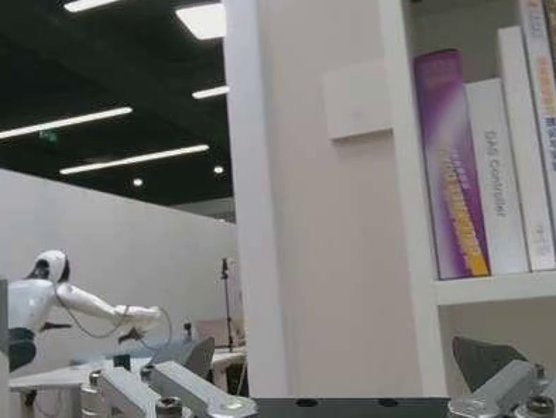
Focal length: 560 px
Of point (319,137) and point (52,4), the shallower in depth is point (319,137).
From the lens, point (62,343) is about 4.30m away.
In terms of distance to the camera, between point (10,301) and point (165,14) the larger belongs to point (165,14).
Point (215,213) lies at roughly 6.88m from the camera.
